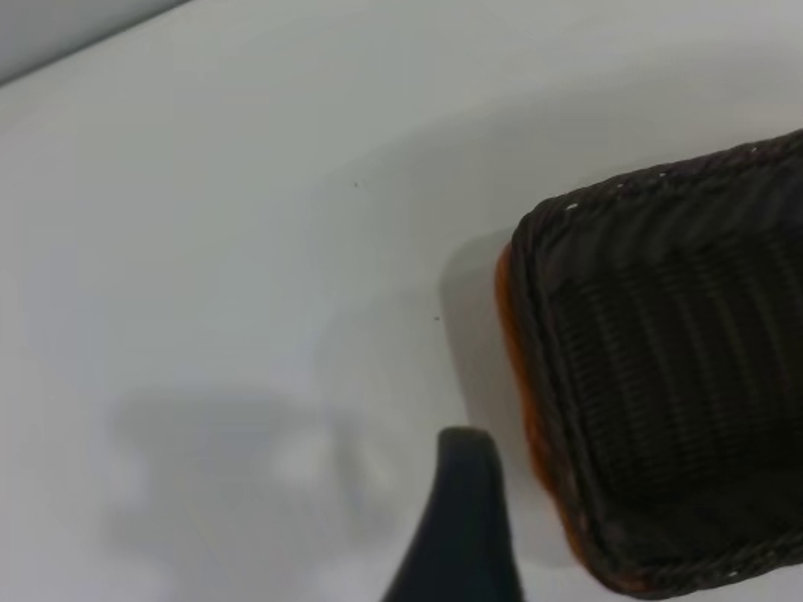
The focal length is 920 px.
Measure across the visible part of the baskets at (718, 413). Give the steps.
Actual span: about 20.1 cm
Edges: (663, 164), (754, 575)
Span in the image = sqrt((754 - 663)^2 + (575 - 164)^2) = 421 px
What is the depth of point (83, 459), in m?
0.552
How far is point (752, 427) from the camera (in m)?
0.531
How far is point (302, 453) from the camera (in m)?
0.567
